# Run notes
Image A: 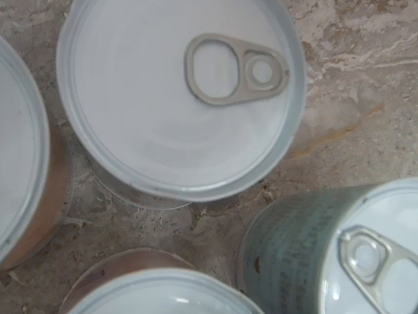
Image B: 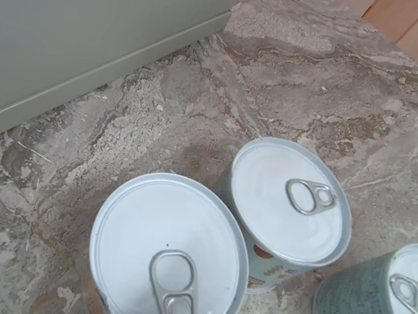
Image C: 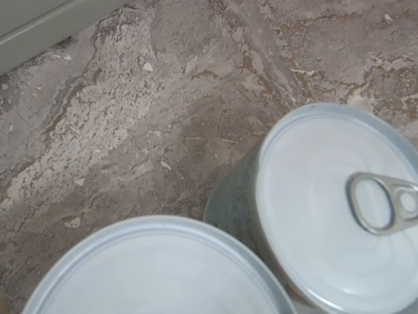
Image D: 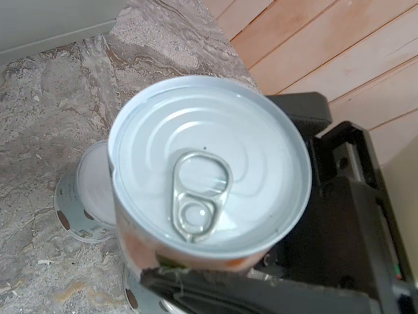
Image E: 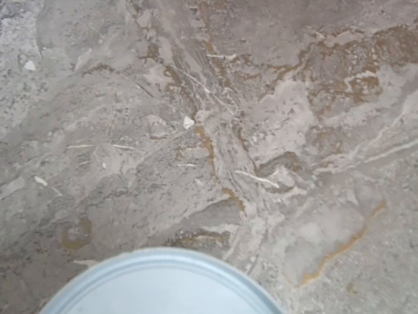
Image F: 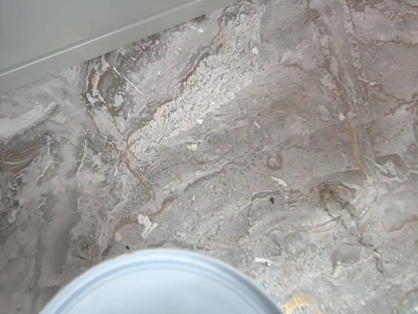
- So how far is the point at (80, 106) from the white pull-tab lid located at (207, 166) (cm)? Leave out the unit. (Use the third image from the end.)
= 25.9
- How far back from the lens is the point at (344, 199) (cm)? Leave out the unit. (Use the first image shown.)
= 11.3
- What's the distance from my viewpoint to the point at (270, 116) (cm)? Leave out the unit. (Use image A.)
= 10.2
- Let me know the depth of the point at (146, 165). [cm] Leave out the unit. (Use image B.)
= 23.5
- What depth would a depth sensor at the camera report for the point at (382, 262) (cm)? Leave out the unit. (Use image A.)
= 10.7
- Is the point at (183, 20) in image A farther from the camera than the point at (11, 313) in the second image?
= nope
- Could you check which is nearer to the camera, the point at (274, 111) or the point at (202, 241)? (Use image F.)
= point at (202, 241)
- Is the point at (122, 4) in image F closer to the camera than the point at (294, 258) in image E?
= nope
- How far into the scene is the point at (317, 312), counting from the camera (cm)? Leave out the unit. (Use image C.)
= 10.7
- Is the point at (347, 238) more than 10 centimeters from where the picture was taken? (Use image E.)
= yep
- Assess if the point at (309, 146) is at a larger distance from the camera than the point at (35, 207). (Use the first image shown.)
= yep
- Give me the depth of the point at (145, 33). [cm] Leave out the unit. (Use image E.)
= 17.8
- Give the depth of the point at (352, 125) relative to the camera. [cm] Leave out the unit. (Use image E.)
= 19.2
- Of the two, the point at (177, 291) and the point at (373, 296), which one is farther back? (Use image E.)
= point at (373, 296)
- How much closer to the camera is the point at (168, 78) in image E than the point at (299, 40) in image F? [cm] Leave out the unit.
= 11.1
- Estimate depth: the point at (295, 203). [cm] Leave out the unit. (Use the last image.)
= 24.4
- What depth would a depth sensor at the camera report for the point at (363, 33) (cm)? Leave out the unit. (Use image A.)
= 19.9
